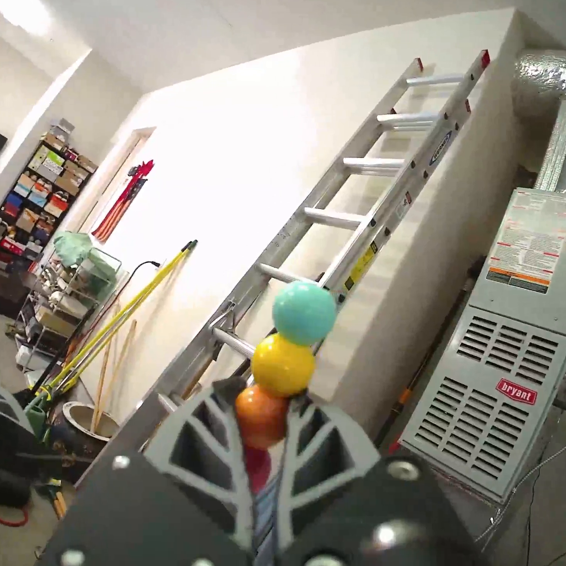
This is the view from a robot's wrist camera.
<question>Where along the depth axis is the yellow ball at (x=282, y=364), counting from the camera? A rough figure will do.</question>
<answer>0.10 meters</answer>
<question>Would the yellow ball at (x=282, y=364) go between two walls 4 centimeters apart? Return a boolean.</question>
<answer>True</answer>
